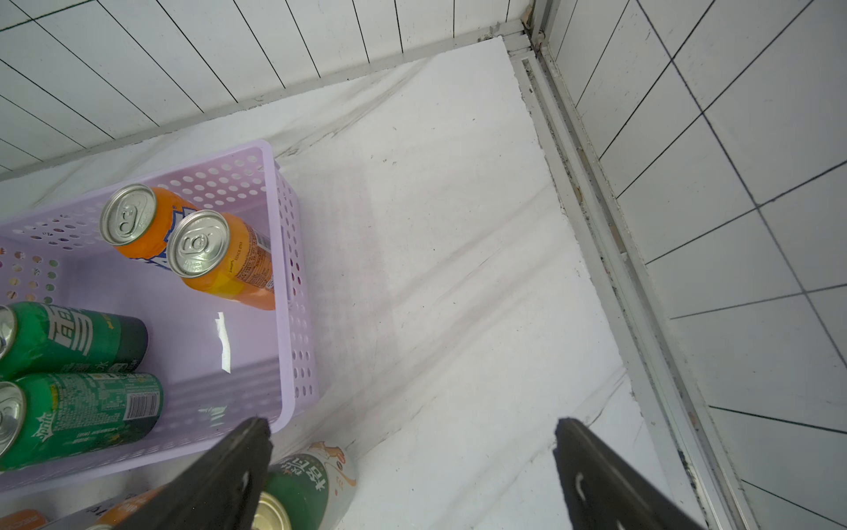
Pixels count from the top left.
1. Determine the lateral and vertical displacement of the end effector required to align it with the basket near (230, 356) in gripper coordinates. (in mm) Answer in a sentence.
The sideways and vertical offset from the gripper's axis to the basket near (230, 356) is 202 millimeters left and 140 millimeters down.
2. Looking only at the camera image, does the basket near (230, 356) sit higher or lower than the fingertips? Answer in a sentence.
The basket near (230, 356) is higher in the camera image.
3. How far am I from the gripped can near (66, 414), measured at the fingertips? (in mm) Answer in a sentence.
The gap from the gripper tips to the gripped can near (66, 414) is around 316 millimeters.
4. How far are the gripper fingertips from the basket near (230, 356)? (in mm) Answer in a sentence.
The distance from the fingertips to the basket near (230, 356) is 307 millimeters.
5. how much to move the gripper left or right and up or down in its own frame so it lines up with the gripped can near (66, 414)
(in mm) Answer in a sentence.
To line the gripper up with the gripped can near (66, 414) in its own frame, it should move 278 millimeters left and 117 millimeters down.
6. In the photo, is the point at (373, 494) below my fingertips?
Yes.
